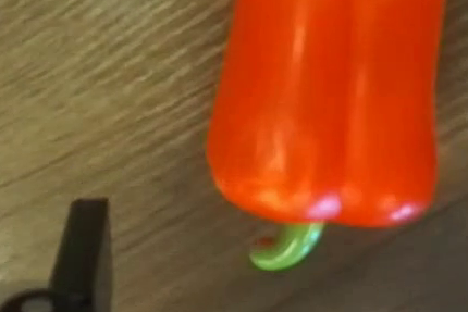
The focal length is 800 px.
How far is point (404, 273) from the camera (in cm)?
22.1
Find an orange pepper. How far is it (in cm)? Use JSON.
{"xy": [334, 76], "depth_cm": 16.8}
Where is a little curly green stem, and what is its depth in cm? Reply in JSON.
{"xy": [292, 247], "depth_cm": 21.1}
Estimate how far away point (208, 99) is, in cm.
20.7
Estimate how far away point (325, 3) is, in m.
0.166
